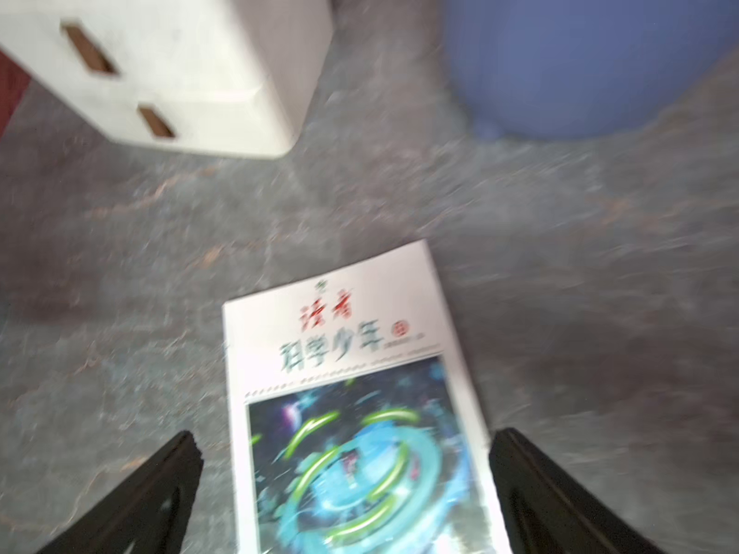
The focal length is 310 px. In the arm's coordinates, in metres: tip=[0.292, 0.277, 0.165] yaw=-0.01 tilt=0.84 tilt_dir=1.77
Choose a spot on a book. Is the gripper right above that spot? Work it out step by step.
Book: at (361, 439)
Where the gripper would land: (388, 418)
Gap right in the picture ~ -0.020 m
Gap up in the picture ~ -0.013 m
Picture right, in the arm's axes = (cos(yaw), sin(yaw)) = (cos(-0.01), sin(-0.01)) = (1.000, -0.010)
Picture up, in the arm's axes = (-sin(yaw), cos(yaw)) = (0.010, 1.000)
Move = gap right * picture right + gap up * picture up = -0.020 * (1.000, -0.010) + (-0.013) * (0.010, 1.000) = (-0.020, -0.013) m
New position = tip + move = (0.292, 0.277) + (-0.020, -0.013) = (0.272, 0.264) m
Distance to move = sqrt((-0.020)**2 + (-0.013)**2) = 0.024 m
Lined up (within 0.02 m)? 0.024 >= 0.02, so no
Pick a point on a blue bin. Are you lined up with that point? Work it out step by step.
Blue bin: at (561, 68)
Where the gripper would land: (388, 418)
Gap right in the picture ~ 0.129 m
Gap up in the picture ~ 0.202 m
Picture right, in the arm's axes = (cos(yaw), sin(yaw)) = (cos(-0.01), sin(-0.01)) = (1.000, -0.010)
Picture up, in the arm's axes = (-sin(yaw), cos(yaw)) = (0.010, 1.000)
Move = gap right * picture right + gap up * picture up = 0.129 * (1.000, -0.010) + 0.202 * (0.010, 1.000) = (0.131, 0.201) m
New position = tip + move = (0.292, 0.277) + (0.131, 0.201) = (0.423, 0.478) m
Distance to move = sqrt(0.131**2 + 0.201**2) = 0.240 m
Lined up (within 0.02 m)? 0.240 >= 0.02, so no
